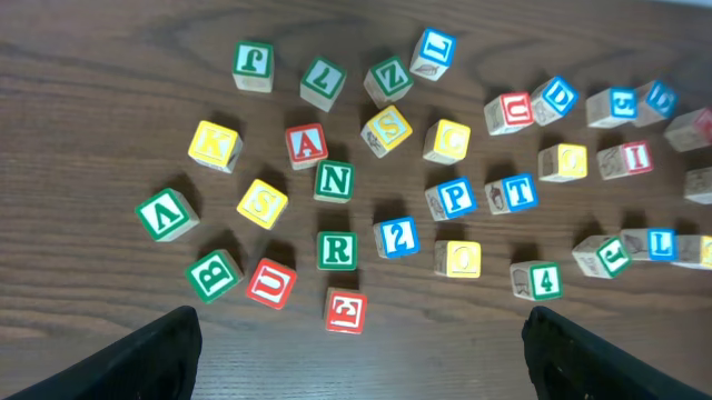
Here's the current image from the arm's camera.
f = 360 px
width across the red-faced cube at (273, 281) (millimetres): 30
width of the yellow cube at (263, 203) (millimetres): 31
the yellow cube at (263, 203) distance to camera (millimetres): 282
true distance the red-faced cube at (273, 281) to the yellow cube at (263, 203) (millimetres): 61
the red-faced cube at (273, 281) z distance from camera (millimetres): 277
